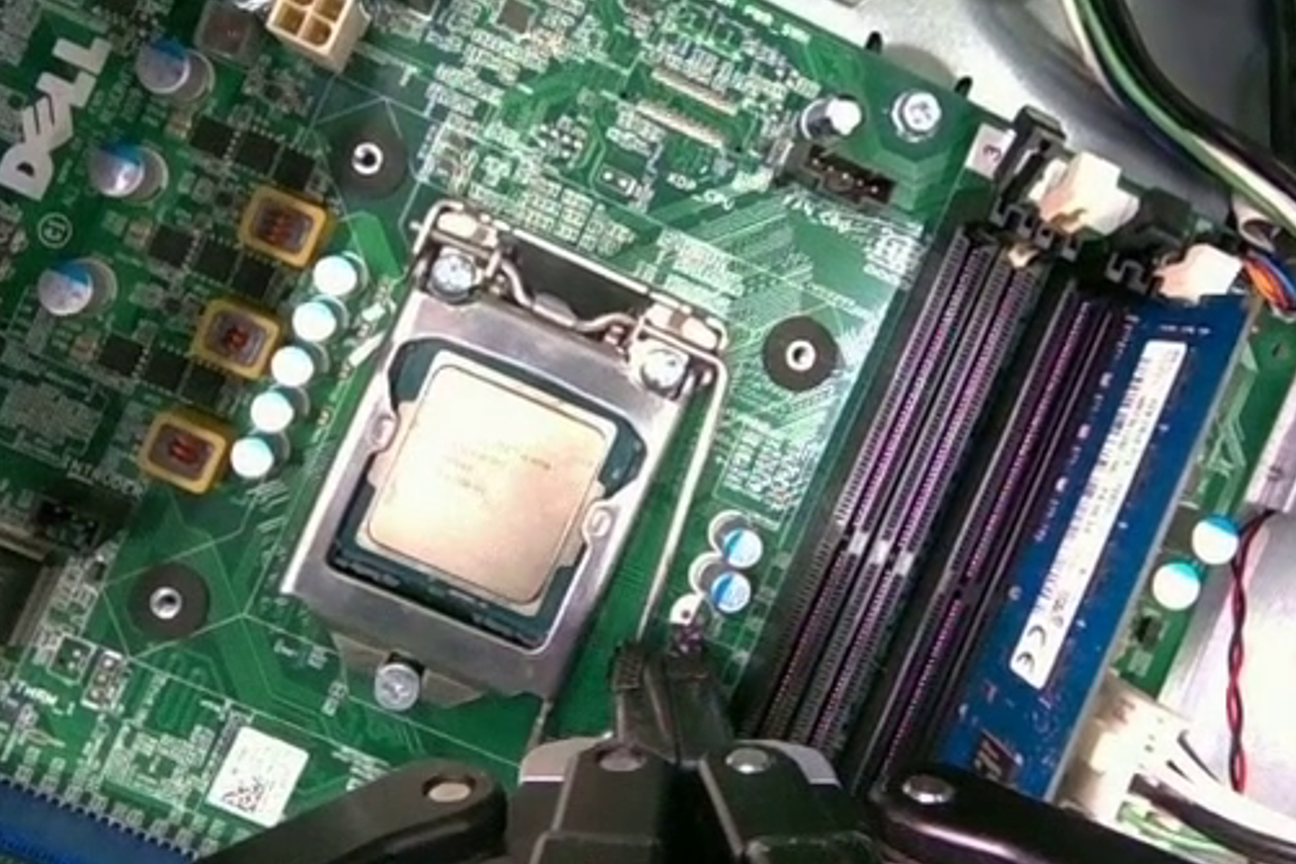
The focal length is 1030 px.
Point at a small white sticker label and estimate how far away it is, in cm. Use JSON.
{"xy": [262, 766], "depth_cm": 15.9}
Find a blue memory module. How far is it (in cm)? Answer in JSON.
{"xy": [1080, 570], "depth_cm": 14.6}
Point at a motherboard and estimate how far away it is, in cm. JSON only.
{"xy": [350, 298], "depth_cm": 15.8}
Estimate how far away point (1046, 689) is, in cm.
14.3
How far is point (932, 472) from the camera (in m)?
0.162
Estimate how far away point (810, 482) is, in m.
0.167
